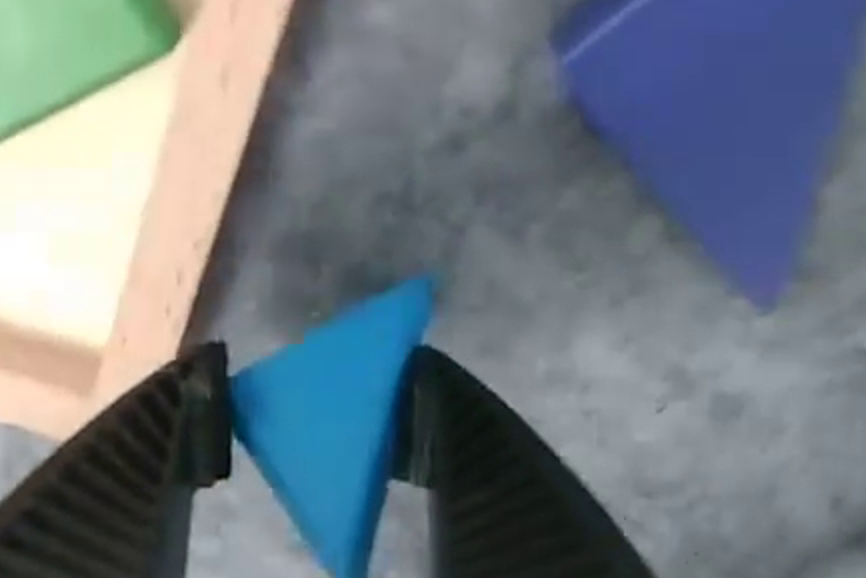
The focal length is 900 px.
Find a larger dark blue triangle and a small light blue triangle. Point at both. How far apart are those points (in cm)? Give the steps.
Larger dark blue triangle: at (747, 103), depth ~ 10.4 cm
Small light blue triangle: at (327, 423), depth ~ 11.5 cm
Offset across the image ~ 6.3 cm
Depth offset = 11.5 - 10.4 = 1.1 cm
Distance = sqrt(offset across the image**2 + depth offset**2) = sqrt(6.3**2 + 1.1**2) = 6.4 cm
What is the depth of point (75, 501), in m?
0.09
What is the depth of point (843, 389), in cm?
13.4
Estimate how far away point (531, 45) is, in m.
0.11
